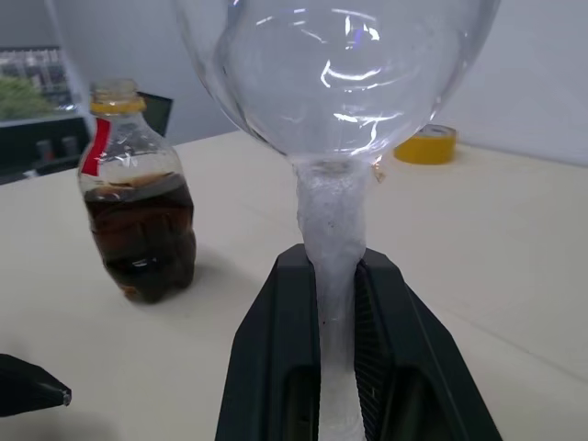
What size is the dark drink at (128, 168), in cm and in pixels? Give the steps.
True size ≈ 16.6 cm
Edge pixels: (104, 82), (164, 297)
Apparent size = √((164 - 104)² + (297 - 82)²) = 223 px
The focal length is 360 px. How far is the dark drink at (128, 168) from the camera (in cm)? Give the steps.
Depth = focal length · true size / apparent size = 360 · 16.6 / 223 = 26.8 cm
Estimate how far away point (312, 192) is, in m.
0.08
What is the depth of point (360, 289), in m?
0.08
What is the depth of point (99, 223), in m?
0.25
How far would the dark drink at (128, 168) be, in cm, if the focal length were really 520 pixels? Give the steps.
Depth = focal length · true size / apparent size = 520 · 16.6 / 223 = 38.7 cm
